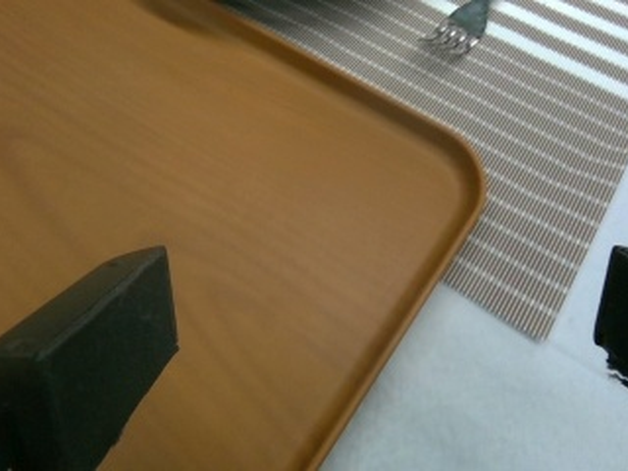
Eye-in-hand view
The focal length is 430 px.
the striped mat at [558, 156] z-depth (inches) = 8.1
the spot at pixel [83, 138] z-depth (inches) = 8.5
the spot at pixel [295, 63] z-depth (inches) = 8.9
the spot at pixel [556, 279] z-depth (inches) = 7.0
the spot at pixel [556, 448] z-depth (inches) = 6.0
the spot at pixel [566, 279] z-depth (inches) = 7.0
